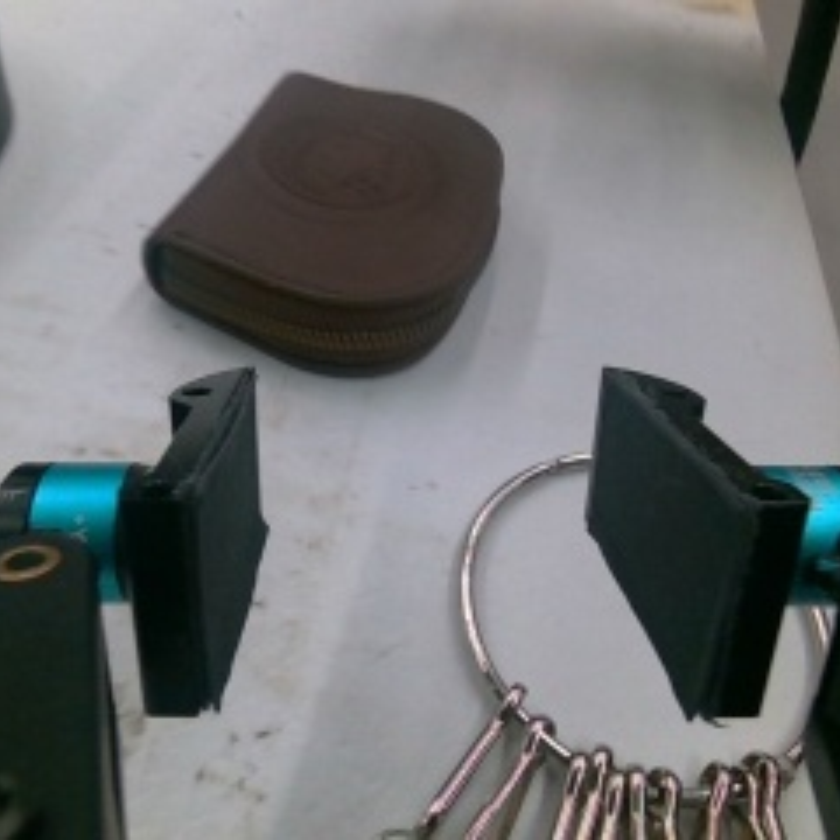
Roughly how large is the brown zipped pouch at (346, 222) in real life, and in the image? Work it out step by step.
Real span ≈ 8.2 cm
Endpoints: (217, 160), (470, 282)
Apparent span = √((470 − 217)² + (282 − 160)²) = 281 px
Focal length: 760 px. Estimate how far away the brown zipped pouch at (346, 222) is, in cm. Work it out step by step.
Distance from the camera = focal length × real span / apparent span = 760 × 8.2 / 281 = 22.2 cm
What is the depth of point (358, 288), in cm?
19.2
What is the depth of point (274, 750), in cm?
15.0
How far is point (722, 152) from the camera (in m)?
0.308
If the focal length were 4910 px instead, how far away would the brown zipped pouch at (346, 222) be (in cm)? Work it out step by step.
Distance from the camera = focal length × real span / apparent span = 4910 × 8.2 / 281 = 143.3 cm
